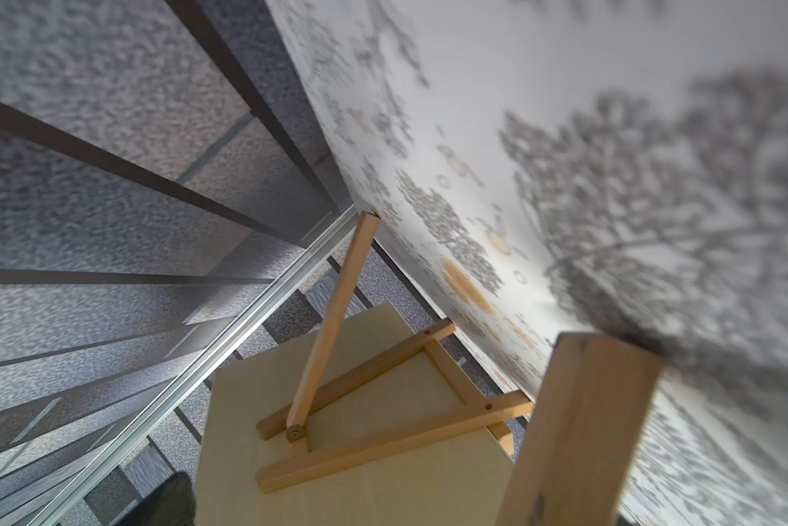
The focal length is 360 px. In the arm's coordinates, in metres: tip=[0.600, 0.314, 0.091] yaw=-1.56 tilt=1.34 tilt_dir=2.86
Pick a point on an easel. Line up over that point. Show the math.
Easel: pixel (561, 502)
Spot straight below the gripper: (579, 313)
Gap right in the picture: about 0.015 m (measured parallel to the ground, though from here the point appears left of the landing spot)
Gap up in the picture: about 0.023 m (measured parallel to the ground, though from here the point appears below the landing spot)
Picture right, in the arm's axes = (cos(yaw), sin(yaw)) = (cos(-1.56), sin(-1.56)) = (0.011, -1.000)
Picture up, in the arm's axes = (-sin(yaw), cos(yaw)) = (1.000, 0.011)
Move = gap right * picture right + gap up * picture up = 0.015 * (0.011, -1.000) + 0.023 * (1.000, 0.011) = (0.023, -0.015) m
Target = tip + move = (0.600, 0.314) + (0.023, -0.015) = (0.623, 0.299) m
Length of the move = sqrt(0.023^2 + (-0.015)^2) = 0.027 m
Already lined up (within 0.02 m)? 0.027 >= 0.02, so no
